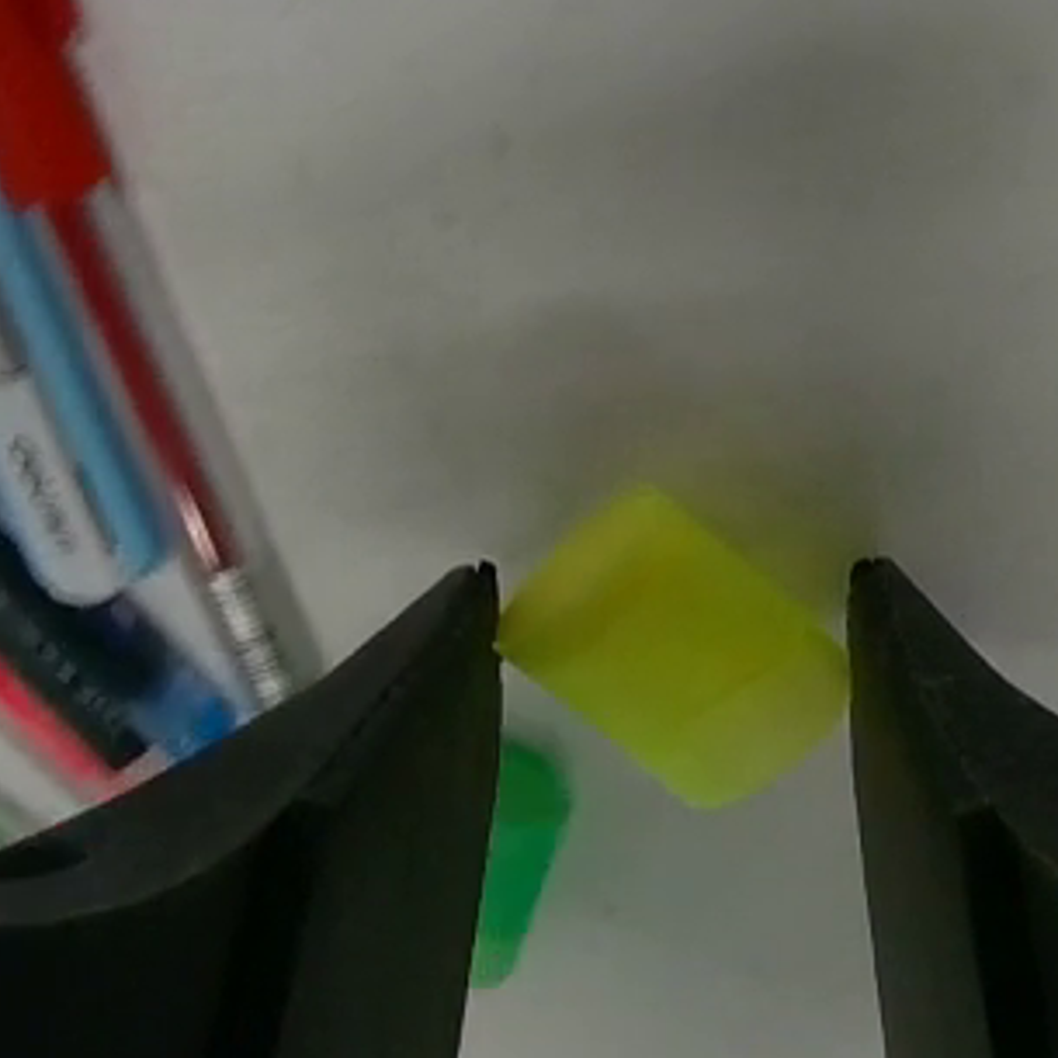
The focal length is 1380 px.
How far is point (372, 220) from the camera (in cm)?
14.5
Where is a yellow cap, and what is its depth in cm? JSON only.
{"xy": [640, 622], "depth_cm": 14.5}
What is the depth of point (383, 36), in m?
0.14
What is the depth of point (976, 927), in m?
0.07
